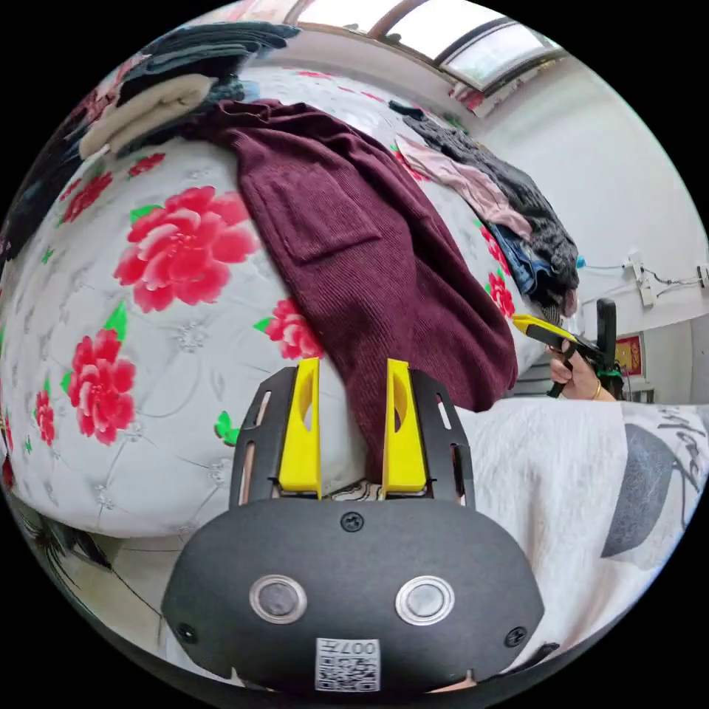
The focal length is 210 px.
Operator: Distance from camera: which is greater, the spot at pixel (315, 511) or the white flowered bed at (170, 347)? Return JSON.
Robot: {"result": "white flowered bed at (170, 347)"}
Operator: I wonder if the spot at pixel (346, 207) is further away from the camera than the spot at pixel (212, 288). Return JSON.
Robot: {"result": true}
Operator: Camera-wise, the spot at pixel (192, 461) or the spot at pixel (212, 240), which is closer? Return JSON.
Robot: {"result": "spot at pixel (192, 461)"}
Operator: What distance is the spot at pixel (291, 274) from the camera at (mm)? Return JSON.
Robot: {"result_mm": 233}
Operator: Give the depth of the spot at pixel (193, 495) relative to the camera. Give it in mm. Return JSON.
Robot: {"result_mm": 157}
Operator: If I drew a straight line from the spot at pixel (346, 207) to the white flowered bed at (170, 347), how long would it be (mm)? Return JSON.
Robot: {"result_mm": 304}
